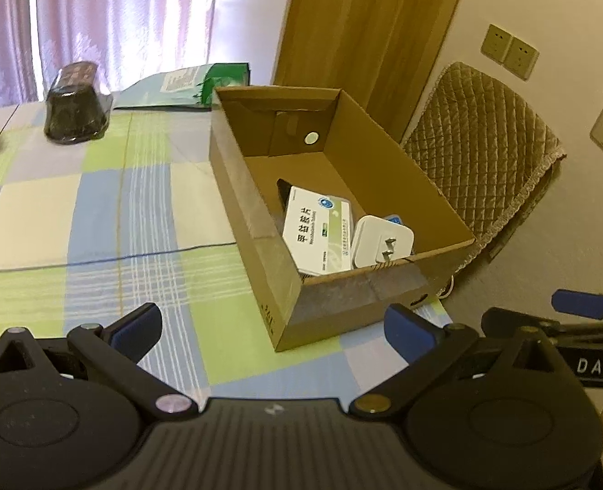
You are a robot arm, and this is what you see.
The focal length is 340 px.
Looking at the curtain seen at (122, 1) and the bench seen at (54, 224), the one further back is the curtain.
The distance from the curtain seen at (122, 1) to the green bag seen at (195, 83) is 0.969 metres.
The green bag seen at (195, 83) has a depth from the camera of 0.579 metres.
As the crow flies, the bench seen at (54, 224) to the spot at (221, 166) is 0.245 metres.
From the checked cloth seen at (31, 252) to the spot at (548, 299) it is 1.027 metres.
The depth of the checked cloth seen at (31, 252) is 0.328 metres.
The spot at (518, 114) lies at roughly 0.627 metres from the camera.
